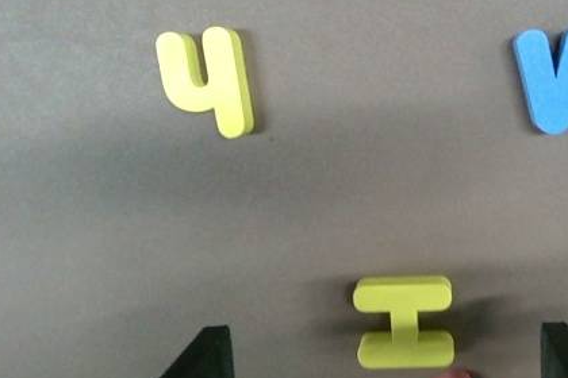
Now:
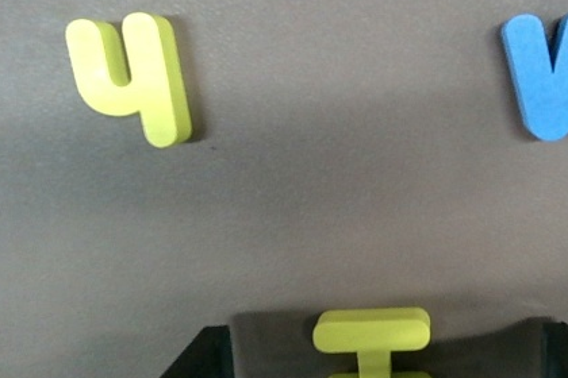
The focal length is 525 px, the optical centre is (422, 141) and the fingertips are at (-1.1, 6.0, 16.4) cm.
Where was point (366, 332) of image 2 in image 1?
[398, 294]
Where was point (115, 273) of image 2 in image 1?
[185, 244]
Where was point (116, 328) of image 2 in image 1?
[185, 292]
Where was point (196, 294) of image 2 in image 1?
[254, 263]
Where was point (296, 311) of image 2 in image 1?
[339, 277]
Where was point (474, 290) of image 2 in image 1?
[488, 261]
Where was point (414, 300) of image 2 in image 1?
[438, 268]
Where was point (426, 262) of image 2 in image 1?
[448, 237]
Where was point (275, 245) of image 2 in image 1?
[321, 221]
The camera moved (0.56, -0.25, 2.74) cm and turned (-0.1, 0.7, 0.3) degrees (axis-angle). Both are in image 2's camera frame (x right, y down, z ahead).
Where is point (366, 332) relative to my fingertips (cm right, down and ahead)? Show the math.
Match in image 1: (398, 294)
Lens distortion: small
Without the rotation = (398, 294) rotated by (0.1, -0.7, -0.3) degrees = (392, 293)
Parallax in y = 293 - 332 = -39 px
Pixels from centre = 293 - 141 = 152 px
Depth = (focal length · move down - pixels from centre · move ahead) / parallax = (525 · (-0.25) - 152 · 2.74) / (-39) = (-131.25 - 416.48) / (-39) = -547.73 / (-39) = 14.0 cm
Right of the camera = (x - centre x) · depth / focal length = (366 - 422) · 14.0 / 525 = -1.5 cm
Down from the camera = (y - centre y) · depth / focal length = (332 - 141) · 14.0 / 525 = 5.1 cm
From the fingertips = (right, down, depth) - fingertips = (-1.5, 5.1, 14.0) - (-1.1, 6.0, 16.4) = (-0.4, -0.9, -2.4) cm
Would closing now pinch that exact spot? maybe
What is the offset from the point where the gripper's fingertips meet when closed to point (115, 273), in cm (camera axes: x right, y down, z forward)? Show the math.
Match in image 1: (185, 244)
Lens distortion: small
Without the rotation = (185, 244) rotated by (0.1, -0.7, -0.3) degrees = (178, 245)
Parallax in x = 178 - 115 = 63 px
Pixels from centre = 178 - 422 = -244 px
Depth = (focal length · move right - pixels from centre · move ahead) / parallax = (525 · 0.56 - (-244) · 2.74) / 63 = (294 - (-668.56)) / 63 = 962.56 / 63 = 15.3 cm
Right of the camera = (x - centre x) · depth / focal length = (115 - 422) · 15.3 / 525 = -8.9 cm
Down from the camera = (y - centre y) · depth / focal length = (273 - 141) · 15.3 / 525 = 3.8 cm
From the fingertips = (right, down, depth) - fingertips = (-8.9, 3.8, 15.3) - (-1.1, 6.0, 16.4) = (-7.8, -2.2, -1.1) cm
Would closing now pinch that exact spot? no
